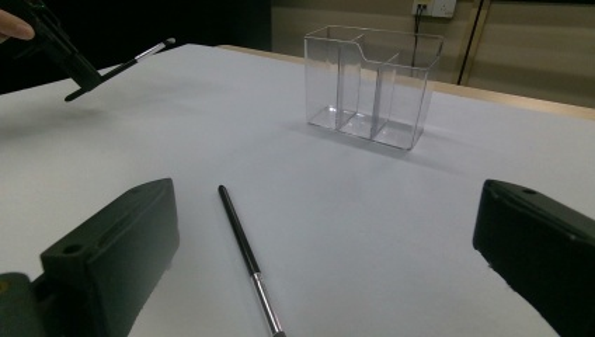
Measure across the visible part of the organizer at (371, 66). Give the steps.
Physical size ~ 11.2 cm
Edges: (353, 133), (376, 29)
Size in the image = sqrt((376 - 353)**2 + (133 - 29)**2) = 107 px
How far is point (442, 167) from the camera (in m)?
0.29
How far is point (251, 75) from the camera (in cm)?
51.3
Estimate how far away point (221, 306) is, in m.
0.18
